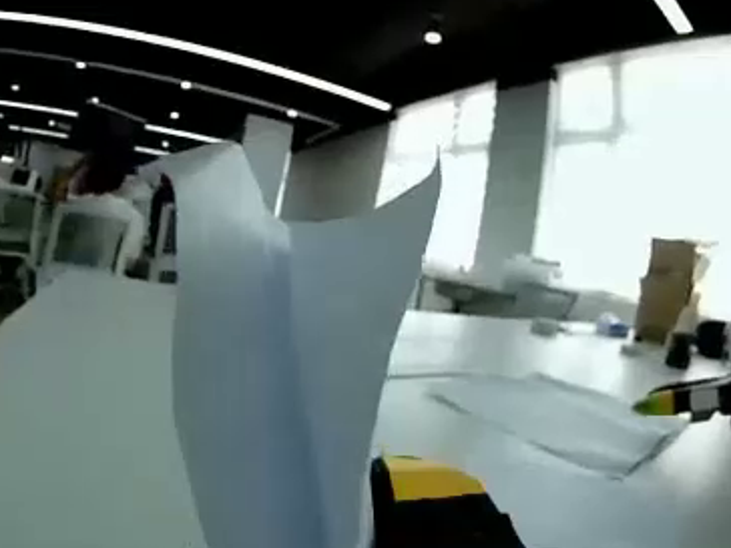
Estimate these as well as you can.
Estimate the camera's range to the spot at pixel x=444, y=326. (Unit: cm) Around 114.6 cm.
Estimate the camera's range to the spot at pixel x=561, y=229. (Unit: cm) Around 290.1 cm.
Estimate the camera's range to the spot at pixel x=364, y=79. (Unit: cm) Around 451.3 cm.
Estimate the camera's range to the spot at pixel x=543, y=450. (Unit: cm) Around 38.2 cm.
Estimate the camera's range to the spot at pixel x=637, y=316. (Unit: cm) Around 151.4 cm.
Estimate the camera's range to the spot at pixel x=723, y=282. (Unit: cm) Around 178.5 cm.
